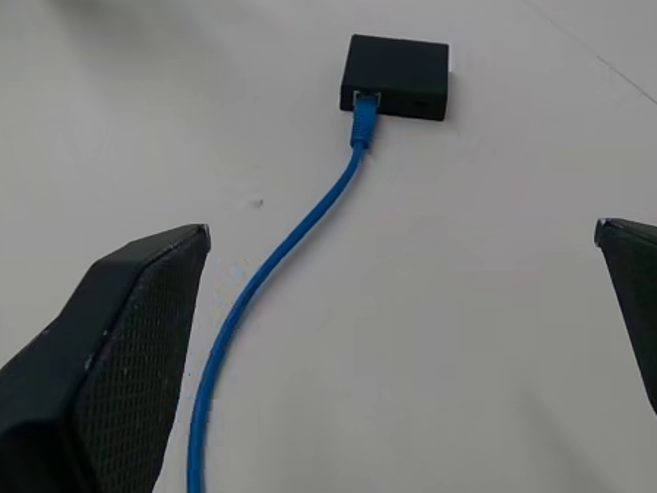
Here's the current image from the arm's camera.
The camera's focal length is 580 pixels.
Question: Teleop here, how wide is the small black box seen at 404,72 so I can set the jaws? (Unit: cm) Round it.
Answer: 5 centimetres

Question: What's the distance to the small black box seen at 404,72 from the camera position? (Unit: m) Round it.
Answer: 0.29 metres

